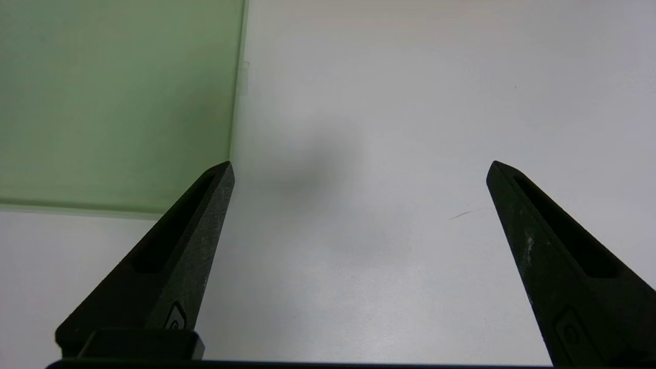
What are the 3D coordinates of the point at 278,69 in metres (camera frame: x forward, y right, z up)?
(0.291, -0.046, 0.102)

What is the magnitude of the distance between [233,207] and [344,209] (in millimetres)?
91

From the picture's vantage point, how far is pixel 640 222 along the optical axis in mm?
302

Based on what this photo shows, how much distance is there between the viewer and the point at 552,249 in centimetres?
7.6

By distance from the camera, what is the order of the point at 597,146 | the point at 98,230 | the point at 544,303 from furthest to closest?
the point at 597,146 > the point at 98,230 > the point at 544,303

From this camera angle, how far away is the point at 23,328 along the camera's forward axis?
24.7 centimetres

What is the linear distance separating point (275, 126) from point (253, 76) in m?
0.048

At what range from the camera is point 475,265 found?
284 mm

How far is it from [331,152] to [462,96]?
0.435 ft

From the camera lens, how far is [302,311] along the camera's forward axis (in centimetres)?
26.7

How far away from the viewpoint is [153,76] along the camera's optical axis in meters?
0.279

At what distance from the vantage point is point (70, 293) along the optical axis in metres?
0.253

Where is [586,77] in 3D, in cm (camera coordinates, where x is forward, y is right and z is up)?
(31.8, 24.7, 10.5)

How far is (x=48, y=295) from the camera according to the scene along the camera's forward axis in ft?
0.824

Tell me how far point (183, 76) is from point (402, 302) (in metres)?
0.264

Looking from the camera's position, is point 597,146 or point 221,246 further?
point 597,146

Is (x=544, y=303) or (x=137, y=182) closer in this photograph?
(x=544, y=303)

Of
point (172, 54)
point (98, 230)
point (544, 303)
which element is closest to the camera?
point (544, 303)

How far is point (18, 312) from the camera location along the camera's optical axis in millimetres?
248

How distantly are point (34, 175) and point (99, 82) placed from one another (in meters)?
0.090

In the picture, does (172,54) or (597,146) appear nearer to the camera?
(172,54)

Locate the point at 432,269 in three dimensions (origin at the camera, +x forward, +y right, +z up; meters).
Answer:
(0.280, 0.086, -0.070)

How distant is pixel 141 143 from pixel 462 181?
0.899ft
